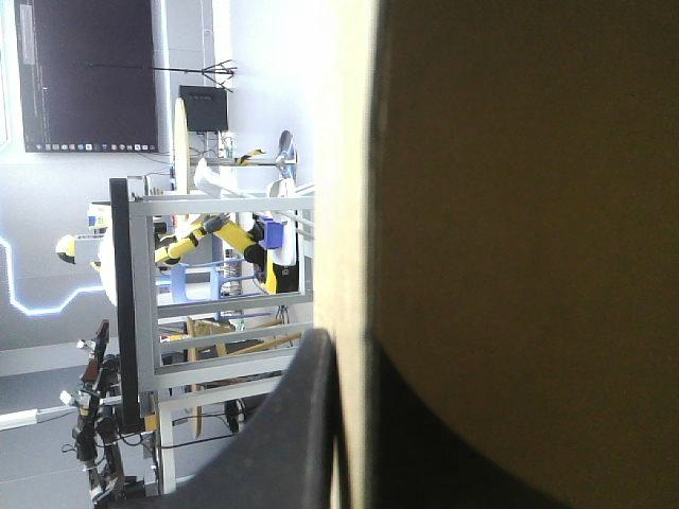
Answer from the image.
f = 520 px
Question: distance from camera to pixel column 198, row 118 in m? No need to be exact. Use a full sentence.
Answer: The camera depth at pixel column 198, row 118 is 5.3 meters.

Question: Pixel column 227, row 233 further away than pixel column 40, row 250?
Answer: no

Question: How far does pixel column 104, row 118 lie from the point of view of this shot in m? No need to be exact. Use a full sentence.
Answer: From where the picture was taken, pixel column 104, row 118 is about 5.2 meters away.

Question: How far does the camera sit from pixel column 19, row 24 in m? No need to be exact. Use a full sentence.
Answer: The camera is separated from pixel column 19, row 24 by 4.8 meters.

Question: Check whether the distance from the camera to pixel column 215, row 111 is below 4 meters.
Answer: no

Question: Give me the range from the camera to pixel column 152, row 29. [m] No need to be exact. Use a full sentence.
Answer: The photo places pixel column 152, row 29 at a depth of 5.3 meters.

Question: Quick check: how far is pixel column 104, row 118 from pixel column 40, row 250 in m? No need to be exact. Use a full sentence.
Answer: A string stretched from pixel column 104, row 118 to pixel column 40, row 250 would measure 1.4 meters.

